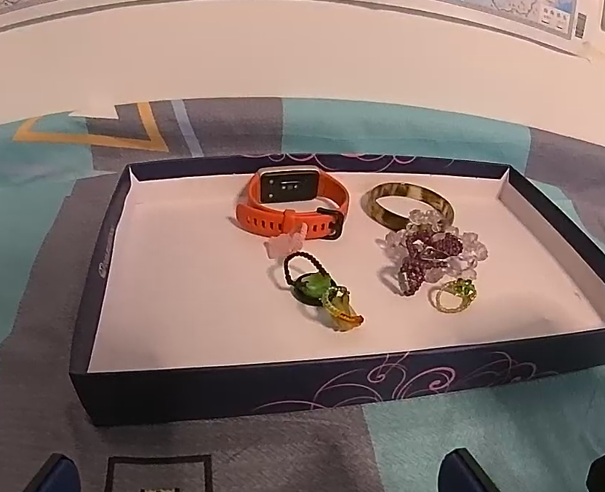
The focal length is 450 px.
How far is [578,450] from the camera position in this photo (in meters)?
0.159

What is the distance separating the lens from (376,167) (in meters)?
0.322

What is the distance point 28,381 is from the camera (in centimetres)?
16.5

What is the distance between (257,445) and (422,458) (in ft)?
0.213

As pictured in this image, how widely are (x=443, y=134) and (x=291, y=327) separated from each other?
27.8 cm

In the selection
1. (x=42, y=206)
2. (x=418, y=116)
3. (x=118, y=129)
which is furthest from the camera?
(x=418, y=116)

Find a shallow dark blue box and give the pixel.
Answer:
(369, 381)

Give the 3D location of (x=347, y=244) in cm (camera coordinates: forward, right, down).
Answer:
(27.0, 2.7, -0.1)

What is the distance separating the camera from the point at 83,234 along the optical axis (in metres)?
0.260

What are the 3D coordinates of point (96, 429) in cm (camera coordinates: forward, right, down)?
(15.1, -8.1, 7.0)

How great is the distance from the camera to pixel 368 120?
388mm

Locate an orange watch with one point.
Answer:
(293, 212)

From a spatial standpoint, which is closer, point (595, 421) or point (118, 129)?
point (595, 421)

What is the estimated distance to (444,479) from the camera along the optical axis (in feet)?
0.331

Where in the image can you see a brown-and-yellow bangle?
(407, 204)

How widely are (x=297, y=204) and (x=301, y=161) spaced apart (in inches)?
1.22

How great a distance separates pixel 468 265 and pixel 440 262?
2.1cm

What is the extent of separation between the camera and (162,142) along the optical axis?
37.0 centimetres

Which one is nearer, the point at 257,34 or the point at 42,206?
the point at 42,206

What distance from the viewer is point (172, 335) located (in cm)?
19.5

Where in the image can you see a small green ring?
[454, 295]
